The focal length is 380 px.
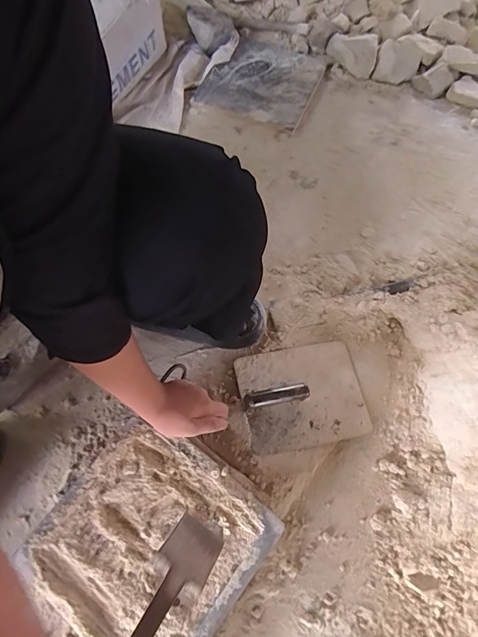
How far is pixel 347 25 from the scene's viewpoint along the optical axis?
2.871 feet

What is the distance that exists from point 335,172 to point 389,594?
2.464ft

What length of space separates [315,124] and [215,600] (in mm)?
882

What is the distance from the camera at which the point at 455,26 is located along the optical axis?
854mm

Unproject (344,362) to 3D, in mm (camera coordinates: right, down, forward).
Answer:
(188, 78, 671)

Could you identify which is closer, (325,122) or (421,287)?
(421,287)

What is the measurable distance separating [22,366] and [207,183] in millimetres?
460

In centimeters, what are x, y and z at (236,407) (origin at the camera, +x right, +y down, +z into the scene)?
(-0.4, 14.8, 62.2)

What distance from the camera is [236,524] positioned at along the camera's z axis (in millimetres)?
471

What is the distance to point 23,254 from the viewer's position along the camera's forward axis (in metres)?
0.25

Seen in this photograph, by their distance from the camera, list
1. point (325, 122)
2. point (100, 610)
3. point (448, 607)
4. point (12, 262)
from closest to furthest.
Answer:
point (12, 262)
point (100, 610)
point (448, 607)
point (325, 122)

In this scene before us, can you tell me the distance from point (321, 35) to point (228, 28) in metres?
0.21

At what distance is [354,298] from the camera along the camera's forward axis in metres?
0.68

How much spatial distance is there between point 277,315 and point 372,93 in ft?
2.00

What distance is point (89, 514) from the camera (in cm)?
47.2

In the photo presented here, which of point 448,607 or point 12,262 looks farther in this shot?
point 448,607

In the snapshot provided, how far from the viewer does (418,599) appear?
21.75 inches

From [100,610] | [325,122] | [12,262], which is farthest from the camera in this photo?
[325,122]

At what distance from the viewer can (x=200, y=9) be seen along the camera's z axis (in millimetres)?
865

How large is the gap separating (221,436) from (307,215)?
46.0 cm

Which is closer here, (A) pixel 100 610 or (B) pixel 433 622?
(A) pixel 100 610

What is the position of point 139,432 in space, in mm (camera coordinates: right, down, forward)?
(-133, 153, 503)

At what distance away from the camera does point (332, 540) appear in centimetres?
57.4
